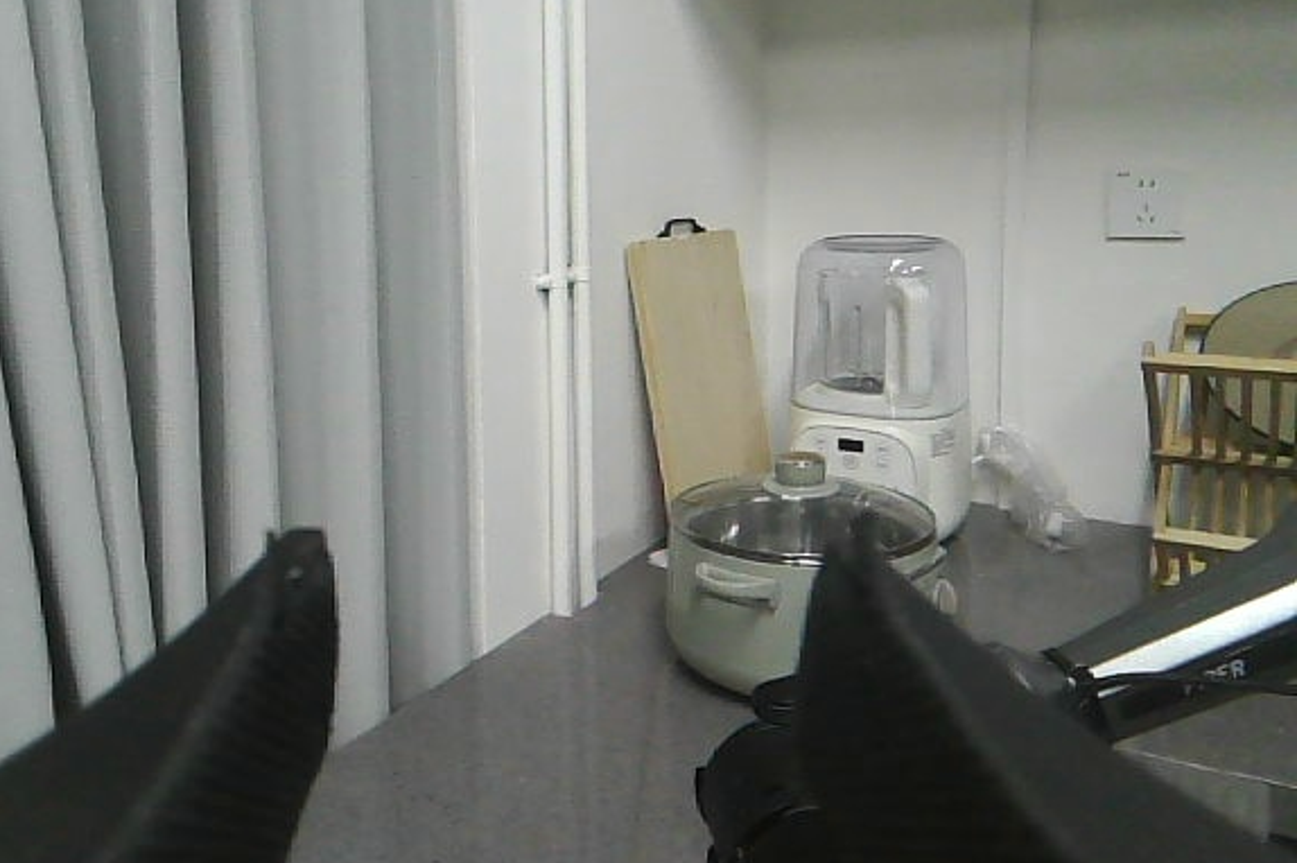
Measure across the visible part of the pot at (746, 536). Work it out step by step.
Physical span ≈ 25.5 cm
Edges: (667, 611), (925, 508)
Span in the image = sqrt((925 - 667)^2 + (611 - 508)^2) = 278 px
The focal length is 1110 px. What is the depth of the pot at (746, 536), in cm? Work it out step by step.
Distance = focal length * physical span / span in the image = 1110 * 25.5 / 278 = 101.8 cm
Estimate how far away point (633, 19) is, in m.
1.287
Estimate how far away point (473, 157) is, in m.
1.056
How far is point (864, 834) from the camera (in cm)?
9.4
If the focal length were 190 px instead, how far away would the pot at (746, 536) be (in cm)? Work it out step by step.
Distance = focal length * physical span / span in the image = 190 * 25.5 / 278 = 17.4 cm
